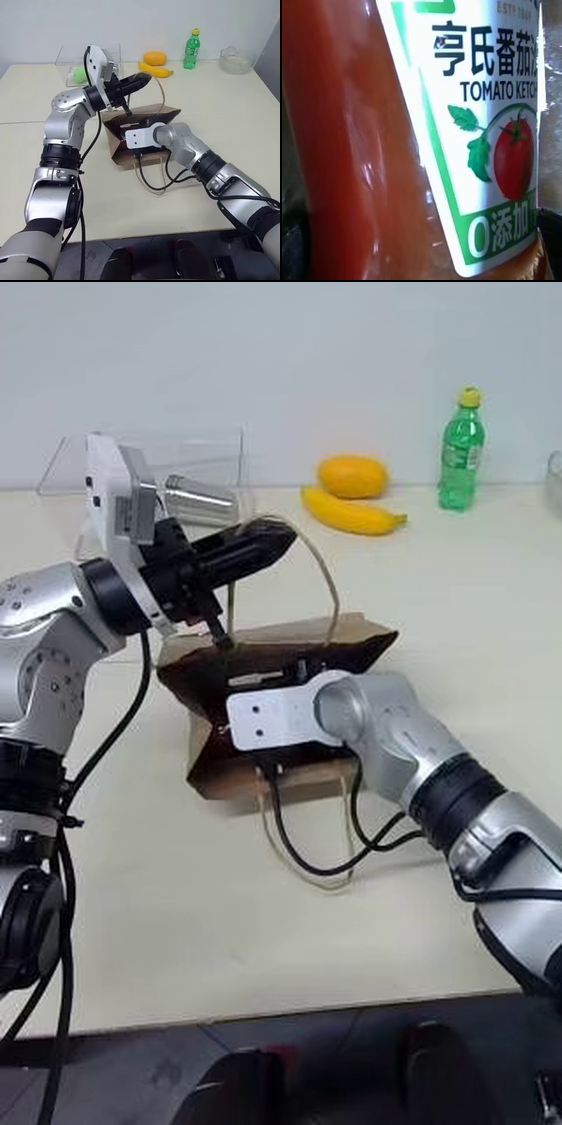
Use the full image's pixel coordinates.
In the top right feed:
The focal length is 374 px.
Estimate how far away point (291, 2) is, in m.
0.070
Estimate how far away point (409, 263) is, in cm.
7.7
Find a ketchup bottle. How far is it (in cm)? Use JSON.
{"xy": [413, 153], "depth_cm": 7.1}
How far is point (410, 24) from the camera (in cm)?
6.6
